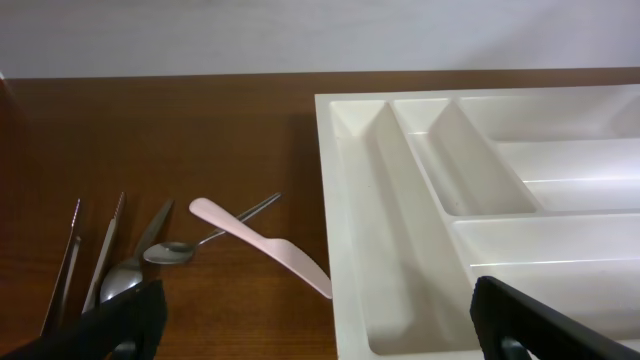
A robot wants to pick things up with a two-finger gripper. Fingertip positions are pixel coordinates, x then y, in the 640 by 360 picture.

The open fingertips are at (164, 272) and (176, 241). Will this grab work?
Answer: Yes

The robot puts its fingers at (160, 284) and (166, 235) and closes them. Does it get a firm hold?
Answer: Yes

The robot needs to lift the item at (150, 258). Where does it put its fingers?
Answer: [[164, 277], [178, 237]]

